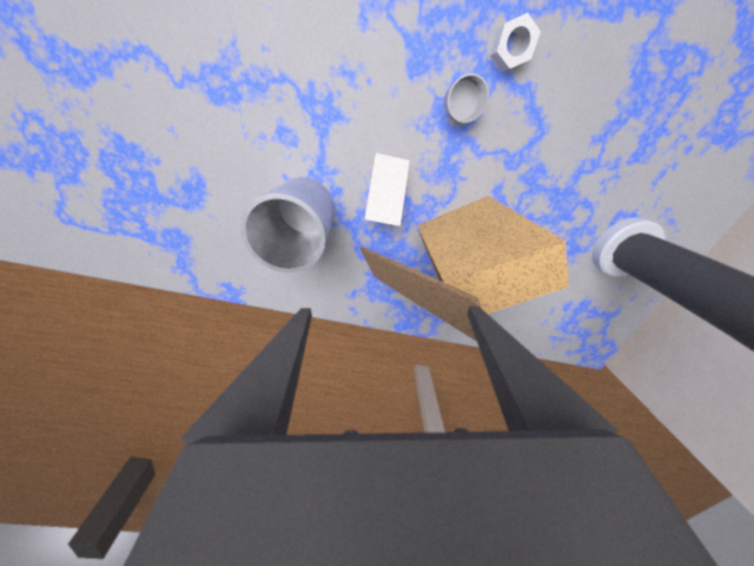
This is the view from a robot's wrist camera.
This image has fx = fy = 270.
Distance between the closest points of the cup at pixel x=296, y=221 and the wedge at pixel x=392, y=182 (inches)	1.7 inches
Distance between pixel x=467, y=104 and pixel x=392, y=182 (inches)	4.7 inches
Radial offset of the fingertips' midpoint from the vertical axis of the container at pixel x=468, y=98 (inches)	6.0 inches
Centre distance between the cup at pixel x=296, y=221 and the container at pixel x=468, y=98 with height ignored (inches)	9.2 inches
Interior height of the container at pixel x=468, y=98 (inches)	0.9 inches
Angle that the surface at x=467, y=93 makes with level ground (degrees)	0°
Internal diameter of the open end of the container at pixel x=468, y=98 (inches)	1.6 inches
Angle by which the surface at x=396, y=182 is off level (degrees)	36°
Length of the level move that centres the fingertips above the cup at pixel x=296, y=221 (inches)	4.0 inches
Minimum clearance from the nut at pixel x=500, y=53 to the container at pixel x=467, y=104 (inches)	1.1 inches
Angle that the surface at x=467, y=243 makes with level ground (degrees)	90°
